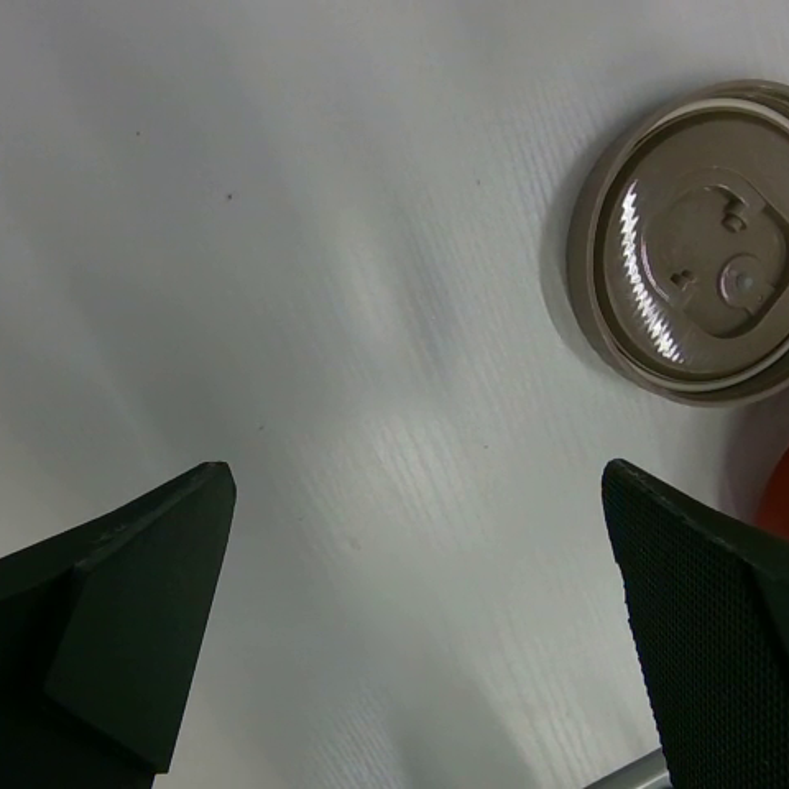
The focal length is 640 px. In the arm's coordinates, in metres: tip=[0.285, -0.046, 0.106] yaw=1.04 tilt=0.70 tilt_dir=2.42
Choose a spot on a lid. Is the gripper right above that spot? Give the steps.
Lid: at (722, 239)
Where the gripper would land: (375, 404)
Gap right in the picture: about 0.132 m
Gap up in the picture: about 0.060 m
Picture right, in the arm's axes = (cos(yaw), sin(yaw)) = (cos(1.04), sin(1.04)) = (0.506, 0.862)
Picture up, in the arm's axes = (-sin(yaw), cos(yaw)) = (-0.862, 0.506)
Move = gap right * picture right + gap up * picture up = 0.132 * (0.506, 0.862) + 0.060 * (-0.862, 0.506) = (0.015, 0.144) m
New position = tip + move = (0.285, -0.046) + (0.015, 0.144) = (0.300, 0.098) m
Distance to move = sqrt(0.015^2 + 0.144^2) = 0.145 m
Lined up (within 0.02 m)? 0.145 >= 0.02, so no
